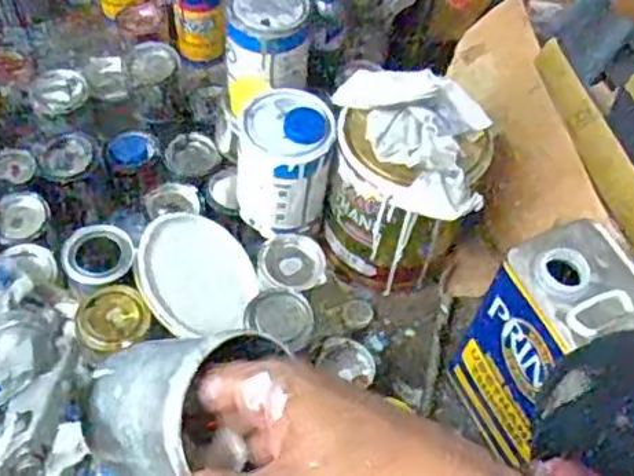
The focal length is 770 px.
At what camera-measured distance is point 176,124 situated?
3.181 feet

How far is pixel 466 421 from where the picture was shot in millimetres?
853

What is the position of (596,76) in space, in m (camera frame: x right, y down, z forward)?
(0.367, -0.212, 1.028)

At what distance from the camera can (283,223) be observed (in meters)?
0.869

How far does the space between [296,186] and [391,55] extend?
0.300 metres

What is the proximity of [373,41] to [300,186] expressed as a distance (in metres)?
0.302

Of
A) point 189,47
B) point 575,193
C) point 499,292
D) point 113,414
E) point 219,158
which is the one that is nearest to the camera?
point 113,414

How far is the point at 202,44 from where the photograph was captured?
1.069 meters

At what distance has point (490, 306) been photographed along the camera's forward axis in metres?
0.753

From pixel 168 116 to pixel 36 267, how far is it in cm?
26.1

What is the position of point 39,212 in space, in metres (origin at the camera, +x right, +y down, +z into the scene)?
(-0.321, -0.029, 0.878)

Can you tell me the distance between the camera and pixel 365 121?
79.7 centimetres

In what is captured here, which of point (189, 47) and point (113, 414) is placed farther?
point (189, 47)

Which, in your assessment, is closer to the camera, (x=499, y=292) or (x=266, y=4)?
(x=499, y=292)

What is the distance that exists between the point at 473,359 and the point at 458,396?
7.1cm

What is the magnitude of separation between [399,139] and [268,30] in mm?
224

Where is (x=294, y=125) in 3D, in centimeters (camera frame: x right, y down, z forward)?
(-2.3, -11.9, 81.9)

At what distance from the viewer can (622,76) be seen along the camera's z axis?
101.6 centimetres

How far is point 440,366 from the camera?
2.922 feet

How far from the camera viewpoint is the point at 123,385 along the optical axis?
36.3 centimetres

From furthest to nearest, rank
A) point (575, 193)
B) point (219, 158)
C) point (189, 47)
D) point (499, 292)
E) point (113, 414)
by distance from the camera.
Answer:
point (189, 47), point (219, 158), point (575, 193), point (499, 292), point (113, 414)

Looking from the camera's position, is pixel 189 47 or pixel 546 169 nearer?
pixel 546 169

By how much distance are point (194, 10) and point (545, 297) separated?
25.15 inches
